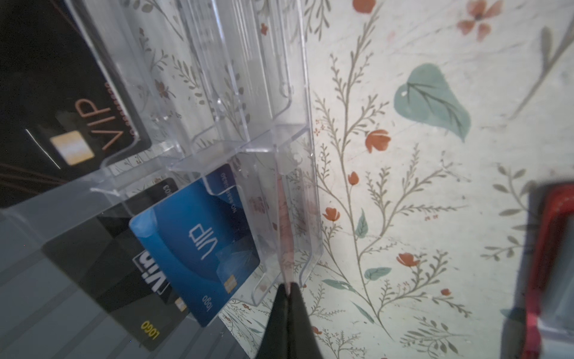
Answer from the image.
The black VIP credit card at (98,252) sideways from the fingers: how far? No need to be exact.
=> 3 inches to the left
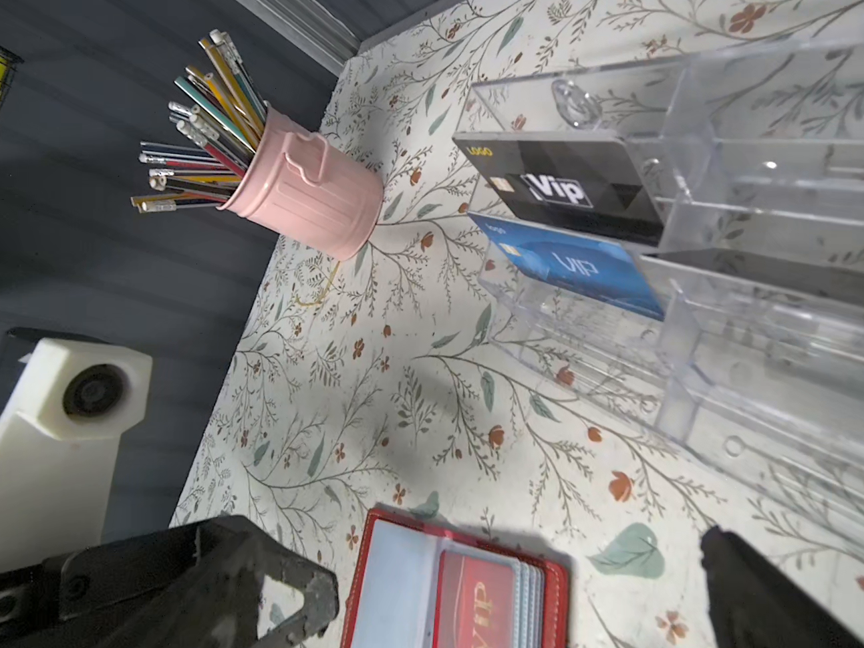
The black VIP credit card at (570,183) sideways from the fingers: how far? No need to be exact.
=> 1 inch to the right
